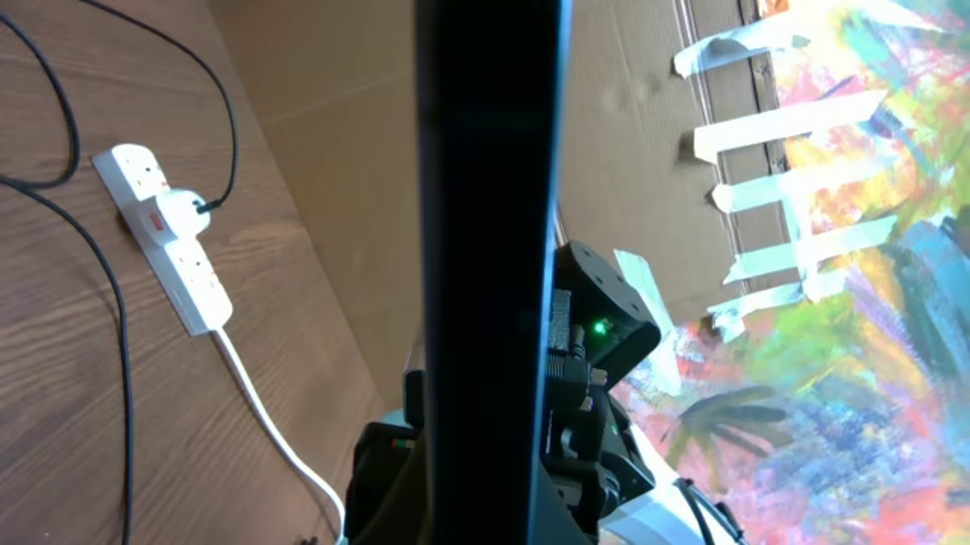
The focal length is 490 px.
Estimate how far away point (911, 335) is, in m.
0.977
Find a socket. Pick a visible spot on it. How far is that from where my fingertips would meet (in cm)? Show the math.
Where the fingertips would meet: pixel (481, 447), depth ≈ 9.5 cm
Socket: pixel (126, 165), depth ≈ 48.3 cm
Forward = object depth - fingertip depth = 48.3 - 9.5 = 38.8 cm
Right of the fingertips ≈ -35.6 cm
Down from the fingertips ≈ -14.1 cm
Straight-line distance = √(forward² + right² + down²) = √(38.8² + (-35.6)² + (-14.1)²) = 54.5 cm
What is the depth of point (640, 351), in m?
0.265
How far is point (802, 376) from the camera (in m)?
1.006
